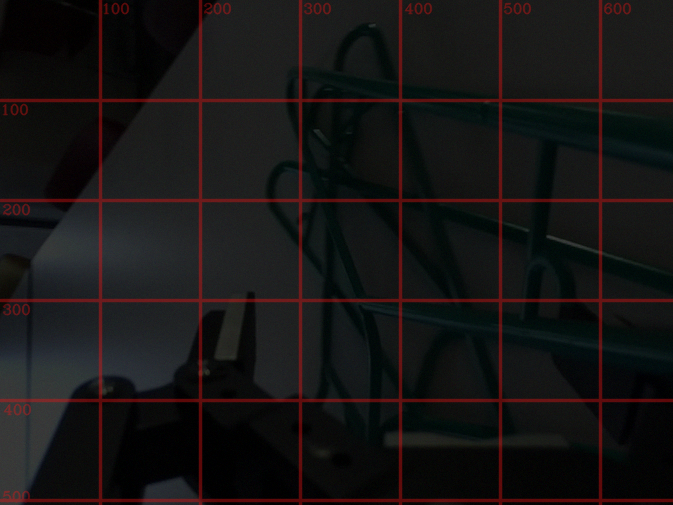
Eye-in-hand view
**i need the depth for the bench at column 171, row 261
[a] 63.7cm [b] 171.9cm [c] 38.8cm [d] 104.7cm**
[a] 63.7cm

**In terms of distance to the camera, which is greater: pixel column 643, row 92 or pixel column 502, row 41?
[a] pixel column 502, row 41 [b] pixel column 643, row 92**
[a] pixel column 502, row 41

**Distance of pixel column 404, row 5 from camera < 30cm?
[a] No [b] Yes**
[a] No

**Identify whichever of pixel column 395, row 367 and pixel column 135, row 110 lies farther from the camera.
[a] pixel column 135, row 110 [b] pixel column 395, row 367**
[a] pixel column 135, row 110

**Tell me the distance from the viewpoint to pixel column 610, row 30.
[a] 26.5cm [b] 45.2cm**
[a] 26.5cm

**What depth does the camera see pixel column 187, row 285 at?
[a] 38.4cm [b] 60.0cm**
[b] 60.0cm

